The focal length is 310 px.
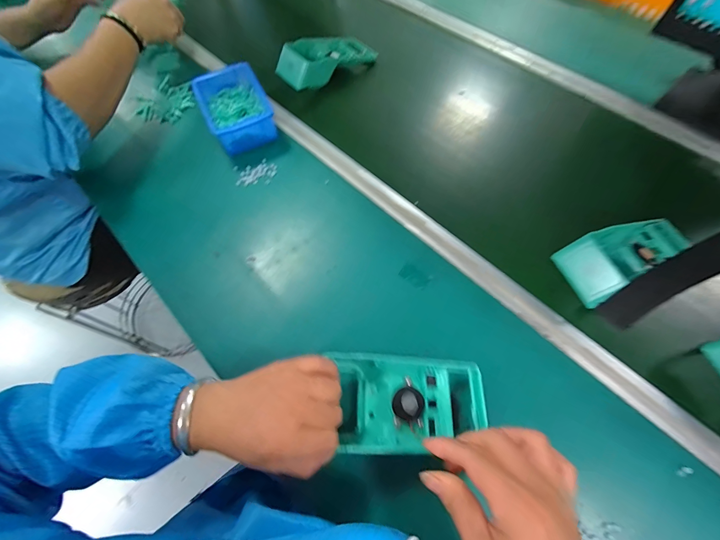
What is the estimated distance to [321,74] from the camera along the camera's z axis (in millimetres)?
560

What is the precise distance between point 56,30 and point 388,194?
73.5cm

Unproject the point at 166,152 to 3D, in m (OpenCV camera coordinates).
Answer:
(-0.334, -0.204, 0.534)

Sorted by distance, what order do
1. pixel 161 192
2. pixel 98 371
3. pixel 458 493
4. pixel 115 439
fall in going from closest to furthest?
pixel 458 493
pixel 115 439
pixel 98 371
pixel 161 192

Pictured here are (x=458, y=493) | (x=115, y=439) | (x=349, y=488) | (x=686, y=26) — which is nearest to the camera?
(x=458, y=493)

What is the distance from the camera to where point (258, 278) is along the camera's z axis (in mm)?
402

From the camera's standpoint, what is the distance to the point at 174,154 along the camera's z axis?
534 mm

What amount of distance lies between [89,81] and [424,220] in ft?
1.62

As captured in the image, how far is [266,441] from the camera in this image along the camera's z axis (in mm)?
234

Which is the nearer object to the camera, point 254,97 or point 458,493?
point 458,493

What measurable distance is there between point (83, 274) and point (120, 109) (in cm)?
33.9

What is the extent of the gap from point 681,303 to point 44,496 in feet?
2.16

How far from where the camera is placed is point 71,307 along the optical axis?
0.71 m

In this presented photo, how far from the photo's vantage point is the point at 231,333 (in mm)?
389

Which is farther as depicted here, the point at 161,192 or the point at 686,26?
the point at 686,26

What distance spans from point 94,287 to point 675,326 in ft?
3.29

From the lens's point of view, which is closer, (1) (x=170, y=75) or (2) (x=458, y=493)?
(2) (x=458, y=493)

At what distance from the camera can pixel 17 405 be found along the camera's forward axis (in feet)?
0.82

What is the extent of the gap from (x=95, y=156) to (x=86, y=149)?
0.092 ft

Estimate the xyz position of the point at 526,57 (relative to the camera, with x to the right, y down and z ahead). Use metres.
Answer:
(0.329, -0.420, 0.613)

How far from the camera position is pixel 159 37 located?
52.0 cm

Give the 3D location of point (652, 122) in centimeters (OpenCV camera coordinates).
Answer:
(48.6, -24.5, 51.4)

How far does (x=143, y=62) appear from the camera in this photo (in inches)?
24.27
